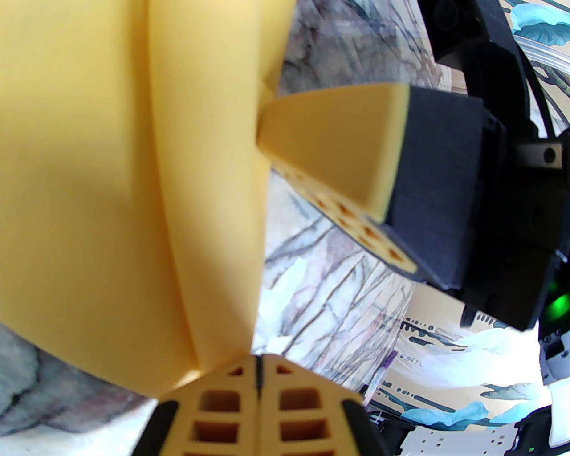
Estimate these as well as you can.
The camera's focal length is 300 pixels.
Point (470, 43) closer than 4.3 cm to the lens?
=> nope
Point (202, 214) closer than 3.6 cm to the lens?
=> nope
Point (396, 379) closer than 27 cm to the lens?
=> nope
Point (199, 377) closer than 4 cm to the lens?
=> nope
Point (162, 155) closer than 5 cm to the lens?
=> nope
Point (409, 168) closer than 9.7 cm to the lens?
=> yep
